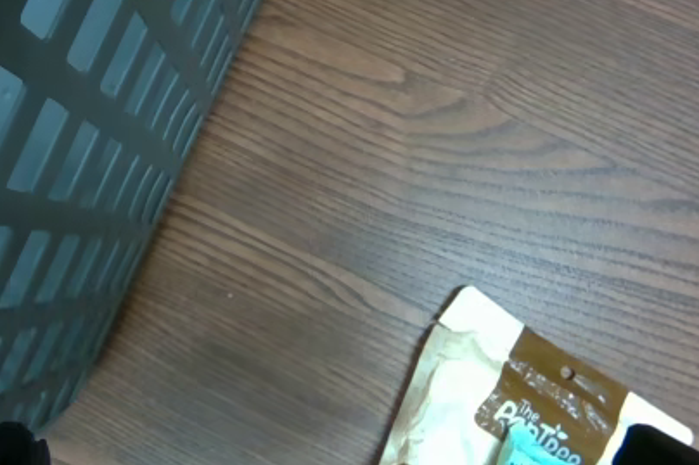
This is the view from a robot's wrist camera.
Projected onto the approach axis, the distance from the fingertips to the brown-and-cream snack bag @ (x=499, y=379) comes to 18 centimeters.
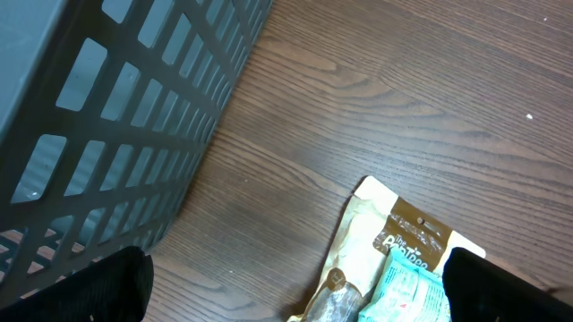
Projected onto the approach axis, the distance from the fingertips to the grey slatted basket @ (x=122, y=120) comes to 7 centimeters.
